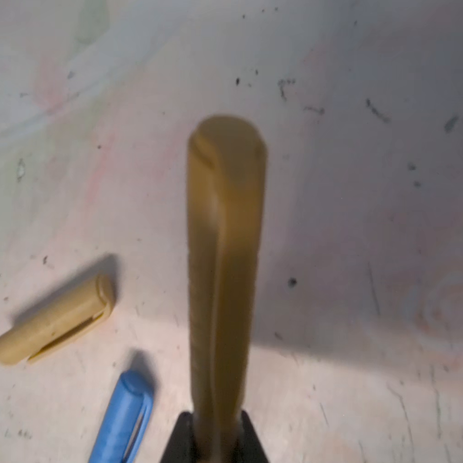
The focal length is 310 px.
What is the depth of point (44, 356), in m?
0.135
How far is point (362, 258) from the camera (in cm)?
10.9
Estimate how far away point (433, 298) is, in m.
0.106
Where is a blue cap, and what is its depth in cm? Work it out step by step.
Location: (111, 458)
Endpoints: (97, 434), (137, 448)
Apparent span = √((137 - 97)² + (448 - 434)²) = 42 px
Physical span ≈ 1.8 cm
Depth = focal length · physical span / apparent span = 310 · 1.8 / 42 = 13.3 cm
